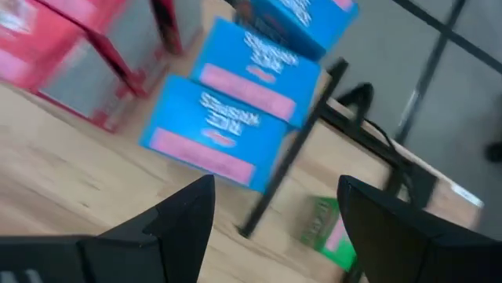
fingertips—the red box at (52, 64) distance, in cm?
13.0 cm
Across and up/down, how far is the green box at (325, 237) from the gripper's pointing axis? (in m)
right 0.073 m / down 0.156 m
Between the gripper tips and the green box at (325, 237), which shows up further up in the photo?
the gripper tips
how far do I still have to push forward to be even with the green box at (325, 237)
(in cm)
14.9 cm
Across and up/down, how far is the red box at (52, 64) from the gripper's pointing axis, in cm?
left 11.5 cm / up 4.9 cm
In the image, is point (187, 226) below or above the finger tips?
below
